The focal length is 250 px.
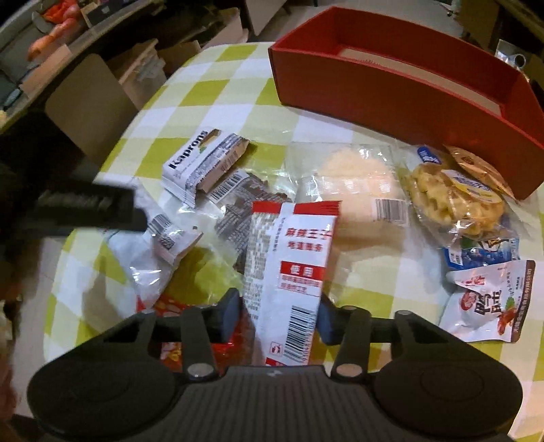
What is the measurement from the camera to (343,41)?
27.7 cm

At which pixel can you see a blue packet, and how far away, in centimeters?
[479, 255], 13.9 centimeters

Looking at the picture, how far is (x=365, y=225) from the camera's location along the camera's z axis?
159 mm

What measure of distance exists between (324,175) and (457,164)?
112 millimetres

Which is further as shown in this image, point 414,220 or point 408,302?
point 414,220

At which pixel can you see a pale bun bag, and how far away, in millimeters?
(357, 184), 150 millimeters

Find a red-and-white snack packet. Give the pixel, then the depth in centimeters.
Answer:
(289, 265), 12.6 centimeters

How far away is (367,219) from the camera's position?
0.15m

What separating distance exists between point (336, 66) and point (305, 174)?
0.10 meters

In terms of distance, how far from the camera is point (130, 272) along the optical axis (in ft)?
0.55

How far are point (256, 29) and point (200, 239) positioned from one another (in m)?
0.80

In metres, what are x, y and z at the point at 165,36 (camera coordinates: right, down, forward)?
(-0.277, -0.507, 0.448)

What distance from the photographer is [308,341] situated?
11.8cm

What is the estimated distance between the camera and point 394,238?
6.82 inches

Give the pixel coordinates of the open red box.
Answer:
(374, 88)

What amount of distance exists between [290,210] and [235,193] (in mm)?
79

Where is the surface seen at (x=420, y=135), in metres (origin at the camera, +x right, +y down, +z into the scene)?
(0.130, -0.090, 0.185)

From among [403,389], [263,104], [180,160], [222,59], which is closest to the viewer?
[403,389]

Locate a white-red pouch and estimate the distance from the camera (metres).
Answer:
(486, 303), 0.125 metres

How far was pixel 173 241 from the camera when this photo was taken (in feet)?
0.57

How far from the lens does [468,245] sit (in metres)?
0.14

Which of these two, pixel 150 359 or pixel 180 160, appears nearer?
pixel 150 359
